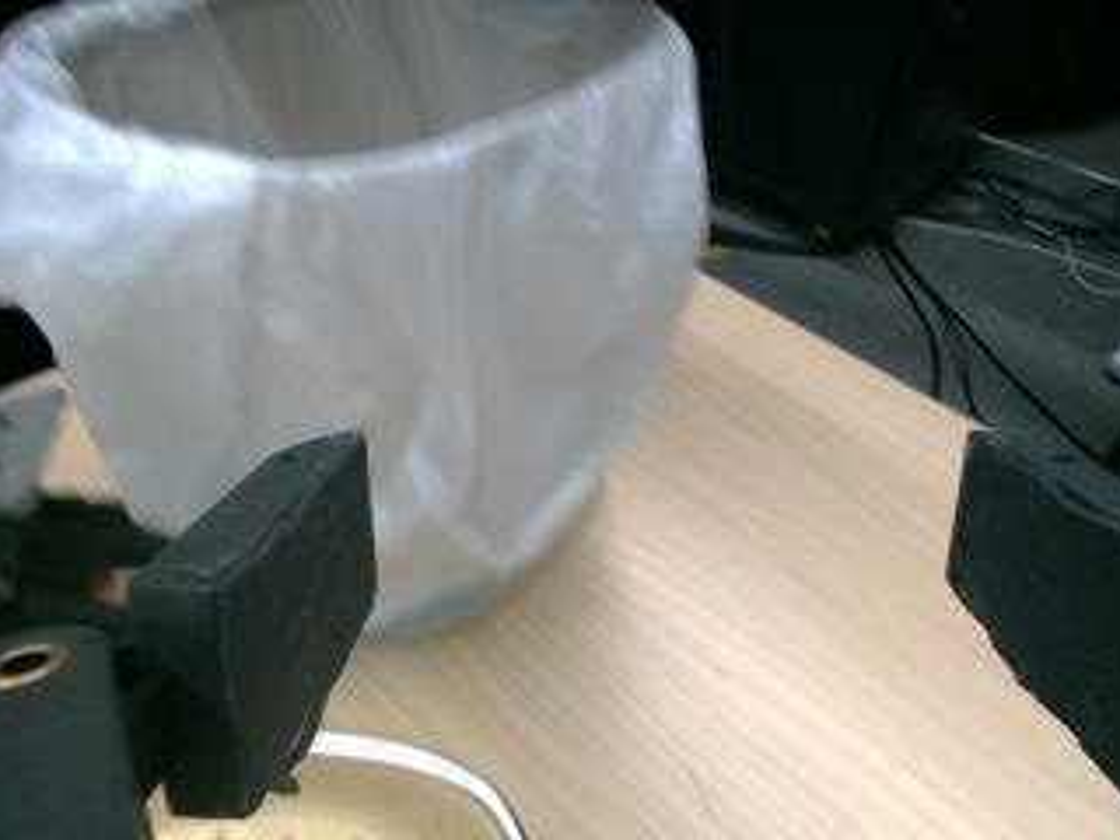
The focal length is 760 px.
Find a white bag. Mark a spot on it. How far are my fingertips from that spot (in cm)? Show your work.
Where the fingertips would meet: pixel (653, 477), depth ≈ 11.2 cm
White bag: pixel (379, 299), depth ≈ 21.1 cm
Forward = object depth - fingertip depth = 21.1 - 11.2 = 9.9 cm
Right of the fingertips ≈ -6.8 cm
Down from the fingertips ≈ -4.2 cm
Distance = sqrt(forward^2 + right^2 + down^2) = sqrt(9.9^2 + (-6.8)^2 + (-4.2)^2) = 12.7 cm
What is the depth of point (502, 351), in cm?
24.4
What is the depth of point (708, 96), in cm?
175.3
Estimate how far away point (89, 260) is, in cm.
18.6
